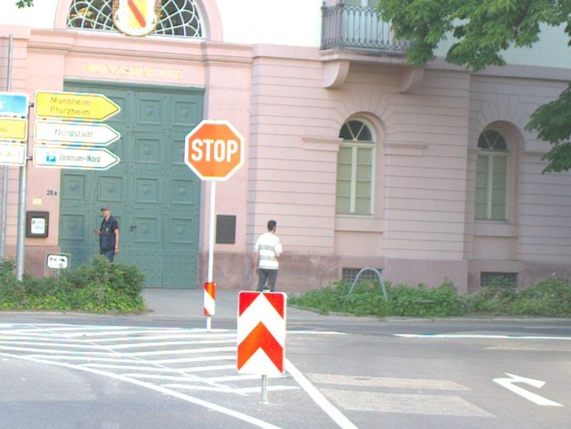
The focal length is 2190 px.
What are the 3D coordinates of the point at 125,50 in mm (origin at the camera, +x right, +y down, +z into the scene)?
(-3529, -3598, 48428)

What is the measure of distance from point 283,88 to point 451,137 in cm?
443

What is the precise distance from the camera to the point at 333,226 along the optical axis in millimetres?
49982

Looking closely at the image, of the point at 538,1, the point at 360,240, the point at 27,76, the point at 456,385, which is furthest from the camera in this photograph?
the point at 360,240

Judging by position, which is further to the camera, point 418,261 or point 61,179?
point 418,261

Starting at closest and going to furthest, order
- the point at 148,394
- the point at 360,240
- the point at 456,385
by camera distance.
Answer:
the point at 148,394
the point at 456,385
the point at 360,240

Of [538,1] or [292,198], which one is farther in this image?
[292,198]

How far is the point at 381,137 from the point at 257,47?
381 cm

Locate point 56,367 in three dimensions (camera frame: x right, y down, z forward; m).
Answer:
(-2.59, 1.71, 24.74)

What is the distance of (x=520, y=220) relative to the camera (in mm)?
53144

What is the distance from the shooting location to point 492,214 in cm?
5247

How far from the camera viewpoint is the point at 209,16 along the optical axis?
167 feet

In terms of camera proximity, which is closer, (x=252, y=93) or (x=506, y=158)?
(x=252, y=93)

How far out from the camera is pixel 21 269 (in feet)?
139

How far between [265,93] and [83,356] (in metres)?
23.9

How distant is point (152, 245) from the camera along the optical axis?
1925 inches

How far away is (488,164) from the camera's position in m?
52.3

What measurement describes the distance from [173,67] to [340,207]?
16.3 feet

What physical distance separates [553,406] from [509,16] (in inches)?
926

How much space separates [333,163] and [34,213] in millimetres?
7241

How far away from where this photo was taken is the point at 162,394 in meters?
20.8

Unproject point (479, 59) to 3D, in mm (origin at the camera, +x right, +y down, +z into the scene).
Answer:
(4080, -3232, 46344)

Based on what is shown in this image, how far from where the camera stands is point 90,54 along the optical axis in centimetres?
4814
